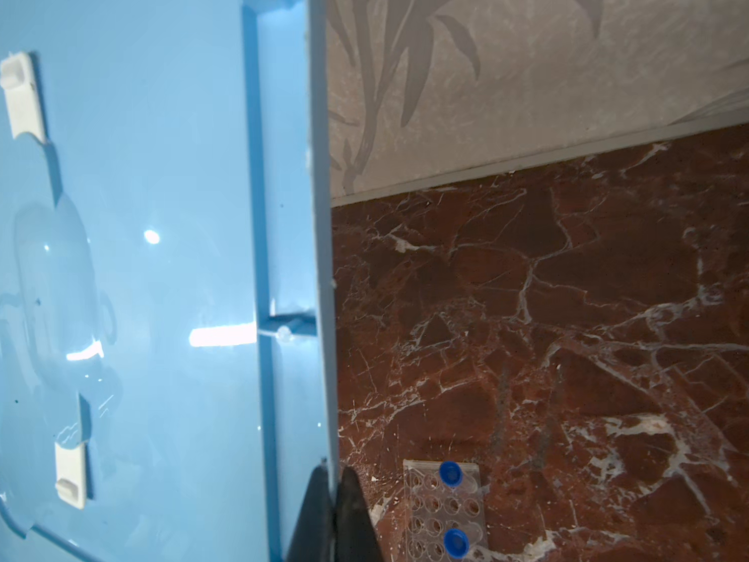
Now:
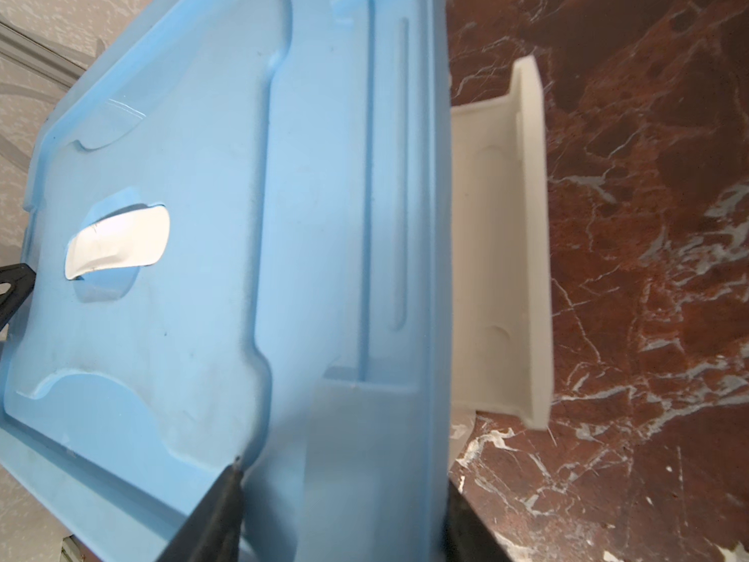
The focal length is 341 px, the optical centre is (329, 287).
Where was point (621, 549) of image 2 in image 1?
[378, 474]
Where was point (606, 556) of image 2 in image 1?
[373, 479]
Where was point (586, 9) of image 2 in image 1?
[382, 252]
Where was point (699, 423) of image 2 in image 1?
[404, 413]
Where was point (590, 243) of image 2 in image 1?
[377, 342]
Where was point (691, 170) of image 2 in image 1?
[407, 317]
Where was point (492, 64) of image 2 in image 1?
[350, 264]
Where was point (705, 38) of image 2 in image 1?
[413, 271]
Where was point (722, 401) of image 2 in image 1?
[411, 404]
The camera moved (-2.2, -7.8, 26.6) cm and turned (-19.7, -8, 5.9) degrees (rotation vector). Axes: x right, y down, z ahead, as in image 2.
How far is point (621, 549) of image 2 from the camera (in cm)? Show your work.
Match in image 1: (378, 474)
Lens distortion: small, but non-square pixels can throw off triangulation
Depth ≈ 18.3 cm
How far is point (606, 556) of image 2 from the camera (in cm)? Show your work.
Match in image 1: (373, 479)
Lens distortion: small, but non-square pixels can throw off triangulation
Depth ≈ 18.6 cm
